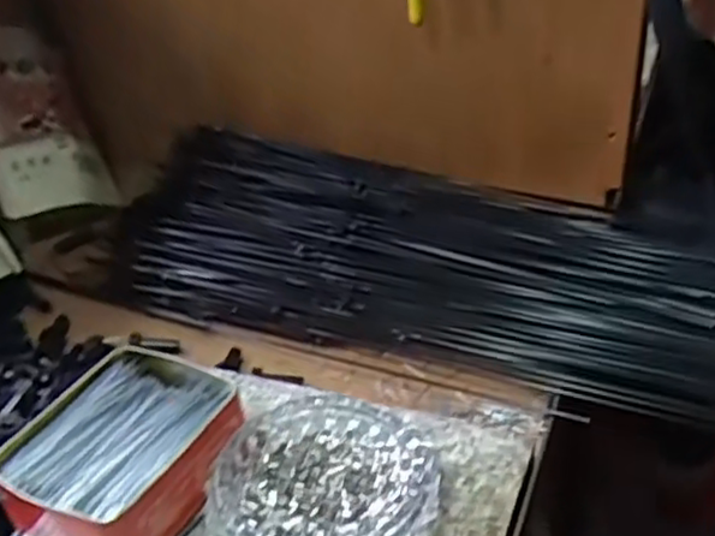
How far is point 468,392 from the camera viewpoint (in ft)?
1.837

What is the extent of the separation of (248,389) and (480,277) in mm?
198

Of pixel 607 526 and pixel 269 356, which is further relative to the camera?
pixel 607 526

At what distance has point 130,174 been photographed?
86.8 cm

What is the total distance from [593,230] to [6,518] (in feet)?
1.610

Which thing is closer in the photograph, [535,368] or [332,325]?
[535,368]

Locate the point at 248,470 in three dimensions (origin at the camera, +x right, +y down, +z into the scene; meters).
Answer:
(-0.064, 0.118, 0.473)

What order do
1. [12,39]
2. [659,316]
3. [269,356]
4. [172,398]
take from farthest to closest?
[12,39] → [269,356] → [659,316] → [172,398]

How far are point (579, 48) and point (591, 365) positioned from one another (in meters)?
0.443

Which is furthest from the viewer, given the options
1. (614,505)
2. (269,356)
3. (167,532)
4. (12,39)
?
(614,505)

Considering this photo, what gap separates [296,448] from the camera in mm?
487

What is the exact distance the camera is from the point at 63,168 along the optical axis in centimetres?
79.9

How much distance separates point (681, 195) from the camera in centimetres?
77.5

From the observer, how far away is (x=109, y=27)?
0.871 metres

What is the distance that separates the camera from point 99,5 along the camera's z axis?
0.861 metres

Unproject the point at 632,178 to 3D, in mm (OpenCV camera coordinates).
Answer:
(264, -85, 791)

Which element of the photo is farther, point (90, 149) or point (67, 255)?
point (90, 149)

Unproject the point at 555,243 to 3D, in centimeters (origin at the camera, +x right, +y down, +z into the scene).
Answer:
(16.0, -2.0, 66.6)

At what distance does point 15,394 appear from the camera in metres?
0.515

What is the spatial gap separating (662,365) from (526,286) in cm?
11.5

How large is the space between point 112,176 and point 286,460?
0.499 meters

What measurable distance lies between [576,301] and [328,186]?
0.271 metres

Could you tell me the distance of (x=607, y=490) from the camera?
1.286 metres
